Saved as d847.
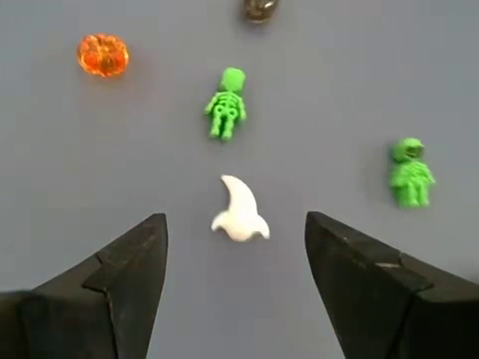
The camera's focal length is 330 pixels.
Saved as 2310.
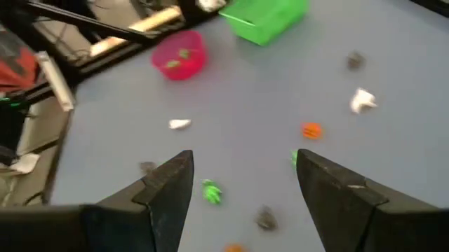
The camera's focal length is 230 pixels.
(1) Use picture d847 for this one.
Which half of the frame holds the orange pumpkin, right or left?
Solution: left
